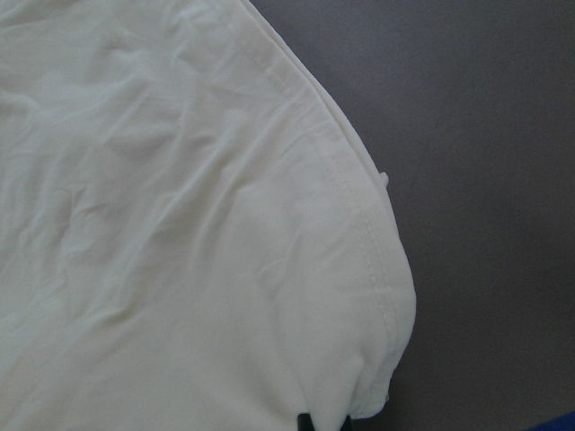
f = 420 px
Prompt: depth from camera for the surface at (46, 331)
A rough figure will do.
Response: 0.28 m

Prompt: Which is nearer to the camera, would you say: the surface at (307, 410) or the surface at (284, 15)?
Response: the surface at (307, 410)

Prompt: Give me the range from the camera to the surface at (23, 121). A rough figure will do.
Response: 0.33 m

